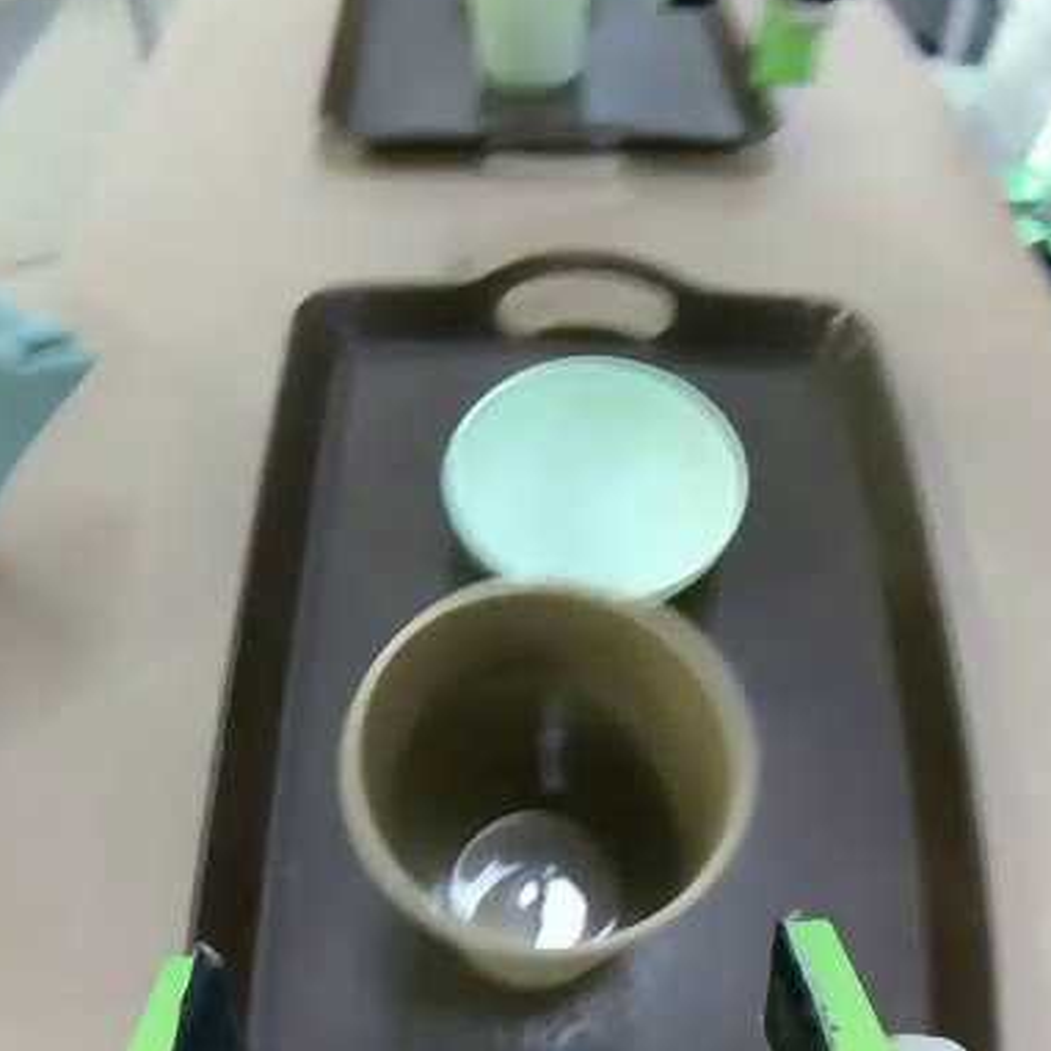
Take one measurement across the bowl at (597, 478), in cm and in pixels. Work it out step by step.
Physical size ≈ 11.6 cm
Edges: (446, 450), (746, 496)
Apparent size = sqrt((746 - 446)^2 + (496 - 450)^2) = 304 px
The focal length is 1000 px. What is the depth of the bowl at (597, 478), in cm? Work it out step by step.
Distance = focal length * physical size / apparent size = 1000 * 11.6 / 304 = 38.2 cm
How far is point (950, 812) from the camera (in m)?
0.344
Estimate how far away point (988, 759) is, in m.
0.374
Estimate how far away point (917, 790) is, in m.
0.364
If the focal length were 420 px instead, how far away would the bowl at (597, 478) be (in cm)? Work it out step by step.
Distance = focal length * physical size / apparent size = 420 * 11.6 / 304 = 16.0 cm
